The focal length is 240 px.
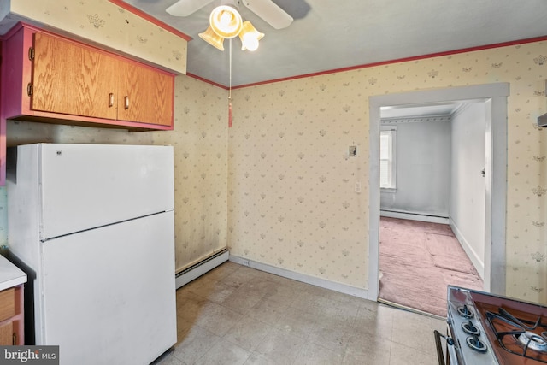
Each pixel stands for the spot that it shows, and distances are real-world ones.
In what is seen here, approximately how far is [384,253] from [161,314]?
331 centimetres

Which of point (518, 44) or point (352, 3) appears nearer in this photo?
point (352, 3)

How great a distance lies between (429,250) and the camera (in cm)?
387

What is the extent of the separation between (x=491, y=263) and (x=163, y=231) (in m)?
2.66

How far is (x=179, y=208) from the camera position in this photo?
2.72m

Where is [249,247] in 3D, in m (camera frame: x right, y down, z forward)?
(-0.34, 0.89, 3.28)

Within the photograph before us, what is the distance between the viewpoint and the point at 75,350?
129 cm

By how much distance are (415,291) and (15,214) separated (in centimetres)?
349

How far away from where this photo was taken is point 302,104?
110 inches

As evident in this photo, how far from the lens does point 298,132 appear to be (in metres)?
2.84

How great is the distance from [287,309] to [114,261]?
1.64 metres

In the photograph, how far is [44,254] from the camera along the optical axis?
118cm

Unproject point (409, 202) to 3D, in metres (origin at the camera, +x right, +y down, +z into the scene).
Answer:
(3.29, 0.47, 5.76)

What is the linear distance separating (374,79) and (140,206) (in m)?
2.40

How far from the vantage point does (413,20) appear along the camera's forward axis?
1647 mm

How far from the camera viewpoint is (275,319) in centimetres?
222

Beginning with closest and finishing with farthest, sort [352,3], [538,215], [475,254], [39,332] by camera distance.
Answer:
1. [39,332]
2. [352,3]
3. [538,215]
4. [475,254]

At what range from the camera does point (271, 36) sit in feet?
6.14

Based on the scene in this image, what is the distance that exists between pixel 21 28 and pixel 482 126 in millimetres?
4573

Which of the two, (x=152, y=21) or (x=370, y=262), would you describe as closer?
(x=152, y=21)

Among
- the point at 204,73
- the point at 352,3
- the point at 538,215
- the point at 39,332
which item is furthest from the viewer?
the point at 204,73

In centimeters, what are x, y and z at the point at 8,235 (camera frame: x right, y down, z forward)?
(-165, 33, 149)

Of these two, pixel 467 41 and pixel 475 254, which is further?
pixel 475 254
